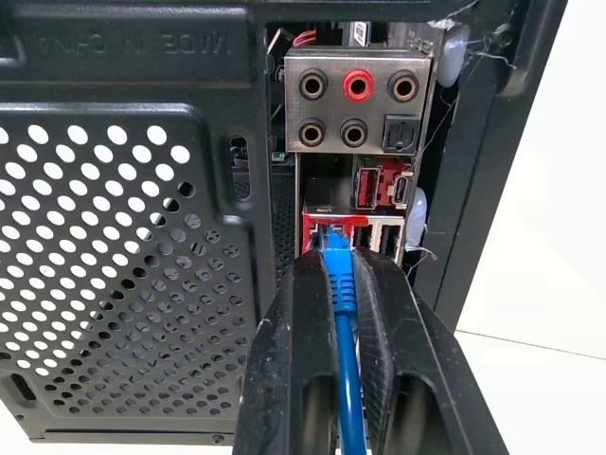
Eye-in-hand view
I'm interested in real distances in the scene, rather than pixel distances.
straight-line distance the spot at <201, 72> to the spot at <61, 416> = 167 mm
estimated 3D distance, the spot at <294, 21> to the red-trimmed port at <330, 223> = 55 mm
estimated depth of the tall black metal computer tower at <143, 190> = 105 mm
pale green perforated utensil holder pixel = no pale green perforated utensil holder visible
